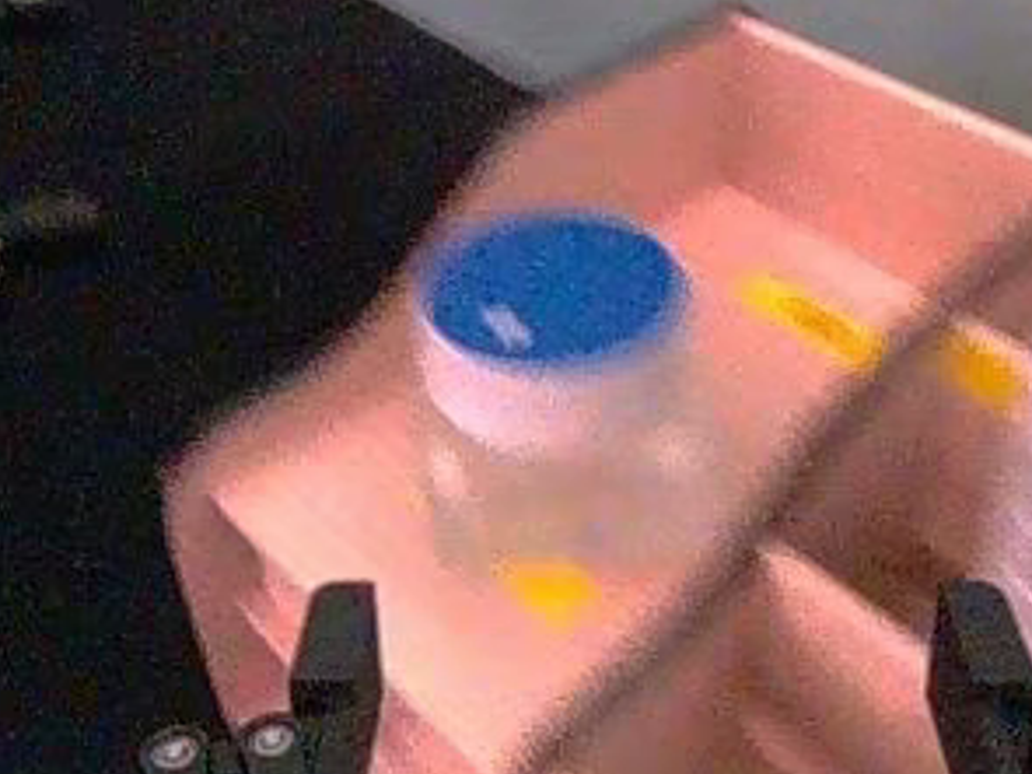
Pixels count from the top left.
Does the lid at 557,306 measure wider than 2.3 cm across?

Yep

